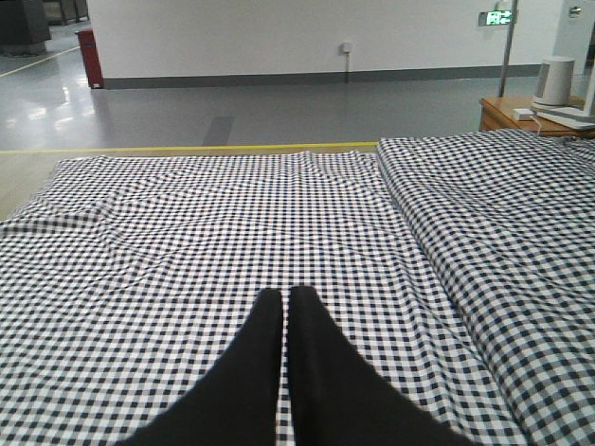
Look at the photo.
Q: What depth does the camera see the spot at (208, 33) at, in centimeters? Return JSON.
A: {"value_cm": 452.5}
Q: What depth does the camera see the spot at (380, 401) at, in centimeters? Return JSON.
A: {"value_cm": 7.2}
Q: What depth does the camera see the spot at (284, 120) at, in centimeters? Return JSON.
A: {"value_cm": 363.4}
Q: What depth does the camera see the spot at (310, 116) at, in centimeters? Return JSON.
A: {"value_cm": 372.1}
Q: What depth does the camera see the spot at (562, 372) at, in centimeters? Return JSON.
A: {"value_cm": 58.9}
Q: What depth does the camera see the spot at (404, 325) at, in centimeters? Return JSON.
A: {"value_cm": 77.8}
